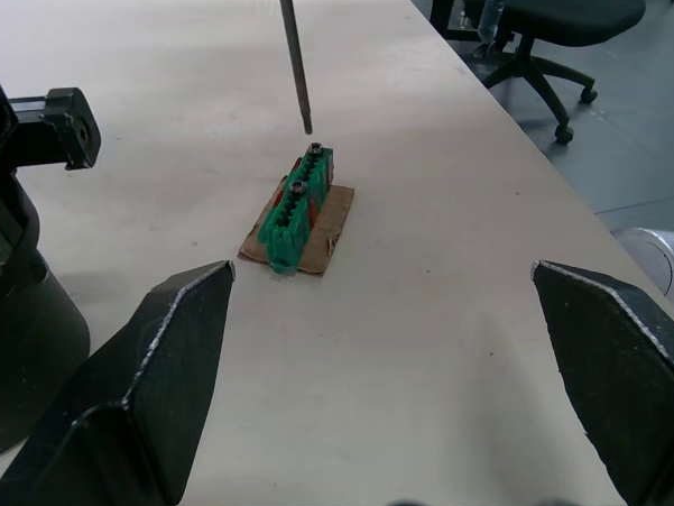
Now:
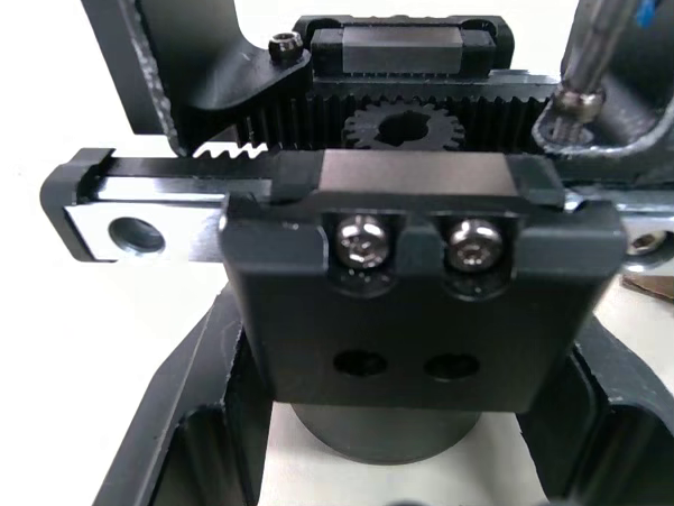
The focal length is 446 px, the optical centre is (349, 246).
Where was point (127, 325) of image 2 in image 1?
out of view
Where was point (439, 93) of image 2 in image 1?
out of view
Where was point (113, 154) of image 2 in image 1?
out of view
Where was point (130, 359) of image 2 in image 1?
out of view
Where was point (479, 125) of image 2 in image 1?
out of view
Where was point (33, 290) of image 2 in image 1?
out of view
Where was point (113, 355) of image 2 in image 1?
out of view
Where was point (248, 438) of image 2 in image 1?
on the gripper
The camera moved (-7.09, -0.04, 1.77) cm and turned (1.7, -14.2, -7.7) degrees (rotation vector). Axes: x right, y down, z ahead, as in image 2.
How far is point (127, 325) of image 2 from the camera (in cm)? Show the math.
In image 1: out of view, so can't triangulate
Depth by eye ≈ 11.3 cm
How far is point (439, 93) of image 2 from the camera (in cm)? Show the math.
In image 1: out of view, so can't triangulate
Depth by eye ≈ 7.0 cm
